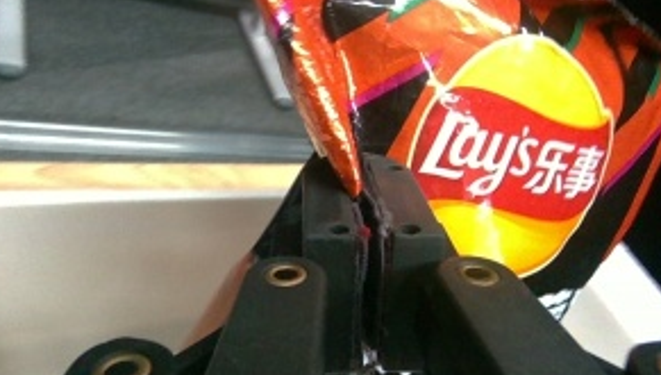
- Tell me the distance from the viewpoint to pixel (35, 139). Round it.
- 99 cm
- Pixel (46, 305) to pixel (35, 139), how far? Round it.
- 96 cm
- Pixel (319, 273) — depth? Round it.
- 7 cm
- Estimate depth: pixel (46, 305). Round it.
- 18 cm
